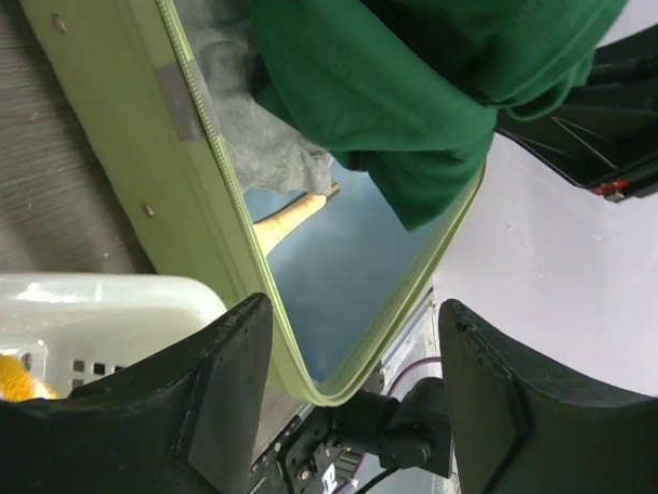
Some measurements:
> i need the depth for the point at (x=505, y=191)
About 0.636 m.
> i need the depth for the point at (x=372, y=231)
About 0.480 m.
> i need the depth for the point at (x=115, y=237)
About 0.300 m.
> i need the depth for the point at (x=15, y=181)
About 0.254 m.
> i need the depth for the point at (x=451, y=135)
About 0.207 m.
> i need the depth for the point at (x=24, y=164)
About 0.256 m.
